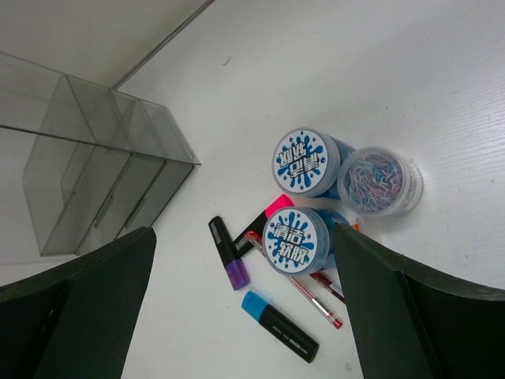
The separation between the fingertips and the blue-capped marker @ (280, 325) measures 24.4 cm.
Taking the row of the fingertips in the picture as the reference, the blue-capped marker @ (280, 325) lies below it.
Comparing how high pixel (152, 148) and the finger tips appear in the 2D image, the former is higher.
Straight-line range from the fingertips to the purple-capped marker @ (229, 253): 27.5 cm.
